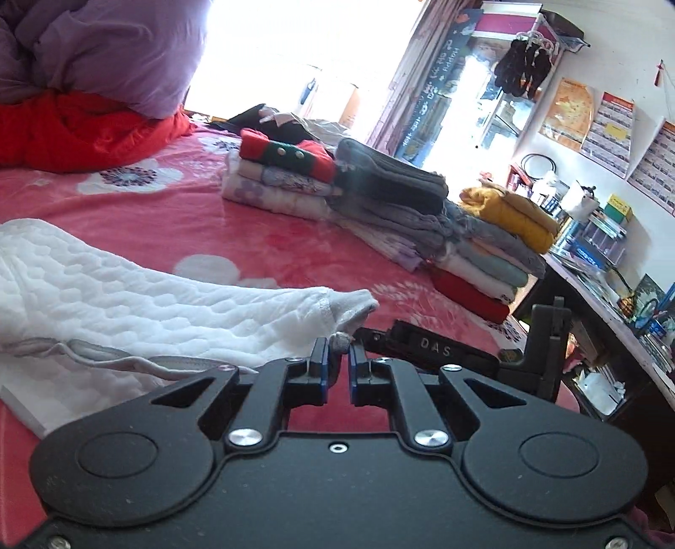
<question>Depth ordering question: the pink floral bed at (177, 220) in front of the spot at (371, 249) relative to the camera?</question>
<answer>Yep.</answer>
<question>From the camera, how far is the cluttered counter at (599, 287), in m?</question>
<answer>Roughly 0.987 m.</answer>
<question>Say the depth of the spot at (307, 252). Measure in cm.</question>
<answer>Maybe 51.1 cm.</answer>
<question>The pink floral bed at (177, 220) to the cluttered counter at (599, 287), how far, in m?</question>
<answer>Best guess: 1.464 m.</answer>
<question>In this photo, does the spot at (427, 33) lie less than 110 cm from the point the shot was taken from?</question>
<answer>Nope.</answer>
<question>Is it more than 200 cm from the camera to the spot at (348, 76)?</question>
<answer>Yep.</answer>
